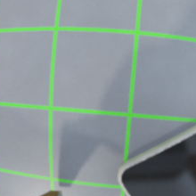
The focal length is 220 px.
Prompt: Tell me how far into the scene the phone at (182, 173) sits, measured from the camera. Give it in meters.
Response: 0.121 m

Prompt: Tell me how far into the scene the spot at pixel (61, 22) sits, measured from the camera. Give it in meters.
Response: 0.129 m

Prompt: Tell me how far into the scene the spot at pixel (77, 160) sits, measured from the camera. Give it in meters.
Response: 0.137 m

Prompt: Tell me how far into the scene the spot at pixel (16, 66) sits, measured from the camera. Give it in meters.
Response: 0.136 m

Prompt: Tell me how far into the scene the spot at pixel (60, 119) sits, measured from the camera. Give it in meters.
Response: 0.135 m

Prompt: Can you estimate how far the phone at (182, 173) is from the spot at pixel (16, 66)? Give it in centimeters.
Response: 12.7 cm

